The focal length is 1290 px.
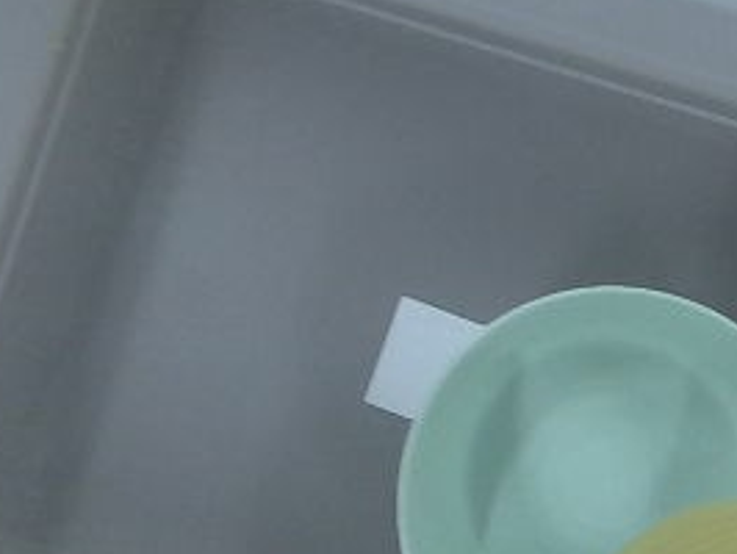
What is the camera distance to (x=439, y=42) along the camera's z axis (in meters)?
0.39

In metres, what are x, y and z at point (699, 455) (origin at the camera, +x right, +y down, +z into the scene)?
(0.097, 0.052, 0.375)

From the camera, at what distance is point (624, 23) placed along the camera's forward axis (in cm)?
35.8

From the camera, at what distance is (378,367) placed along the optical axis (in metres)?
0.39

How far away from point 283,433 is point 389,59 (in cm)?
11.6

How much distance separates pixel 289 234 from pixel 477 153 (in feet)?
0.20

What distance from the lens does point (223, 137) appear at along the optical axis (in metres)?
0.39

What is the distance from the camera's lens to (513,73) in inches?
15.22

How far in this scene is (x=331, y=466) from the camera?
38.7cm

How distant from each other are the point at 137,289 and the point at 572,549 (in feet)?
0.49

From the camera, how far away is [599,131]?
15.09 inches

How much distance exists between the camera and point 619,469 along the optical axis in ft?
1.24

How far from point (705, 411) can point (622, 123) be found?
0.09 meters

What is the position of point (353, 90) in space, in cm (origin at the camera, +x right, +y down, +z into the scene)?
(-0.5, -5.7, 39.1)

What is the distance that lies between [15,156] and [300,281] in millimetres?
94

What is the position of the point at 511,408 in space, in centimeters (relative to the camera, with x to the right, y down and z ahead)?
(4.2, 3.9, 38.3)

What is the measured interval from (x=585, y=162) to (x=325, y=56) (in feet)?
0.28

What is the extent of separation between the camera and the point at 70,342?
15.60 inches
